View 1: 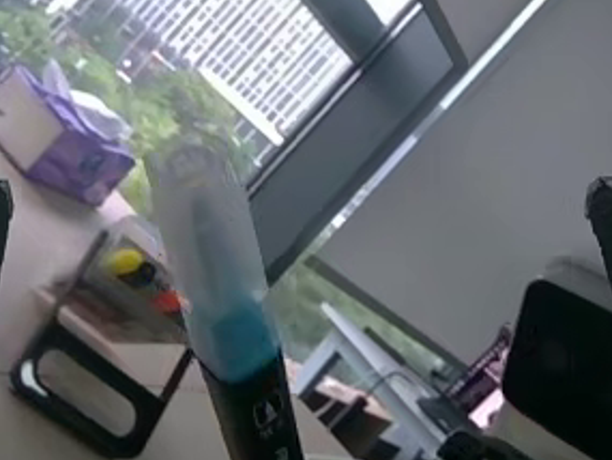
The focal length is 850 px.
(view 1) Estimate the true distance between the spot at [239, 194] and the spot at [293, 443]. About 5.0 centimetres.
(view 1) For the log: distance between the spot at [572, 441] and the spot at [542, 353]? About 2.4 centimetres.
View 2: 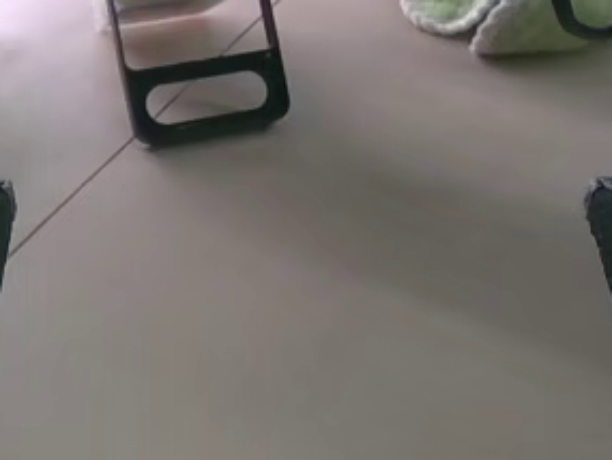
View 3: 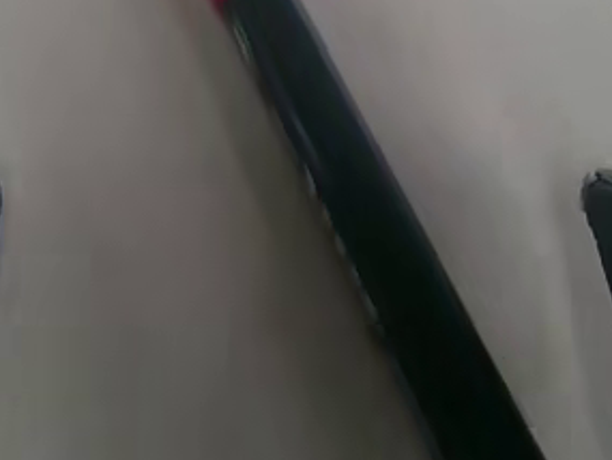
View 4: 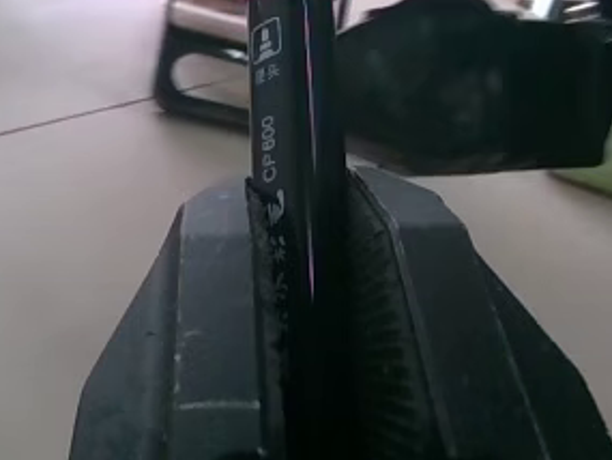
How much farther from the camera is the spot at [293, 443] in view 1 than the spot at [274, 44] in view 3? 6.2 centimetres.
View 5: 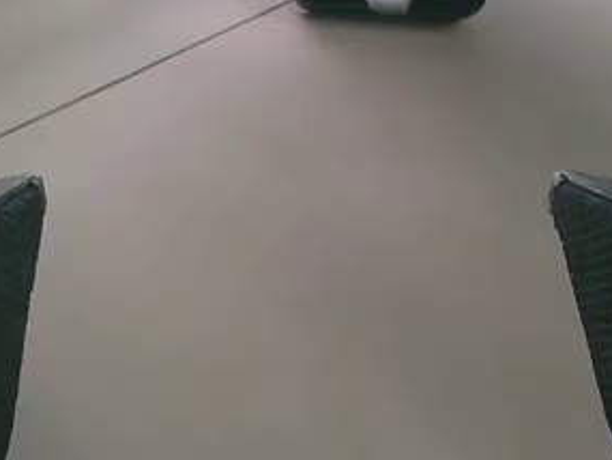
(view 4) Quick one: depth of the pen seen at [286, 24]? About 9.8 centimetres.
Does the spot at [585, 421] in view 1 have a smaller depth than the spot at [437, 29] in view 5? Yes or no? Yes.
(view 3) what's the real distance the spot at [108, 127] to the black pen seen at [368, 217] About 3.5 centimetres.
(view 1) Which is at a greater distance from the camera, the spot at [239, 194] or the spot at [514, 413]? The spot at [514, 413].
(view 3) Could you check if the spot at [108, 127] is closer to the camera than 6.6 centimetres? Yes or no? No.
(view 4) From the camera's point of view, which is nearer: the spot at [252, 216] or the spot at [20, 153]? The spot at [252, 216].
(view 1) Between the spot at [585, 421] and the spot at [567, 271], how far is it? About 3.9 centimetres.
